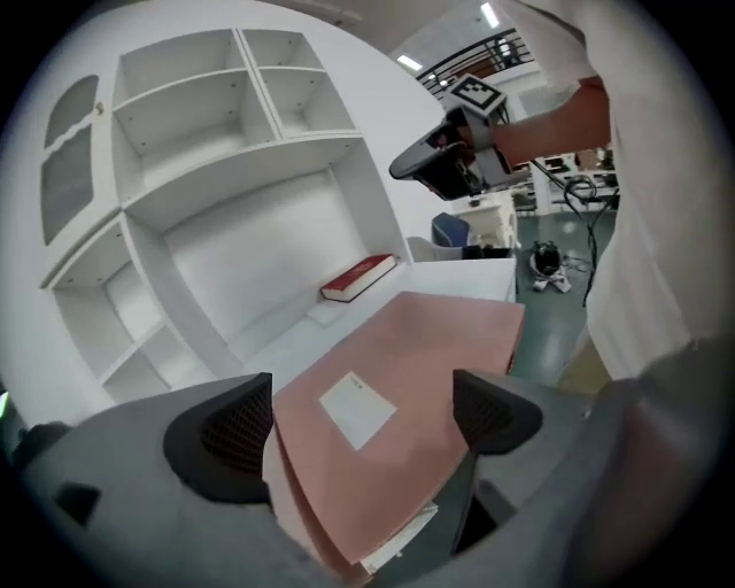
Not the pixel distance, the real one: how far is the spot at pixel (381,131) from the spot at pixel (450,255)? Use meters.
0.899 m
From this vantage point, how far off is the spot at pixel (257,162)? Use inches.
14.1 in
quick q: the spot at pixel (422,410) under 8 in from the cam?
yes
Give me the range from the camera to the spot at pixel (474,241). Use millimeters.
1383 mm
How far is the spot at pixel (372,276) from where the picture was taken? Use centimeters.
60.7 cm
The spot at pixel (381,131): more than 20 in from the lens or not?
yes
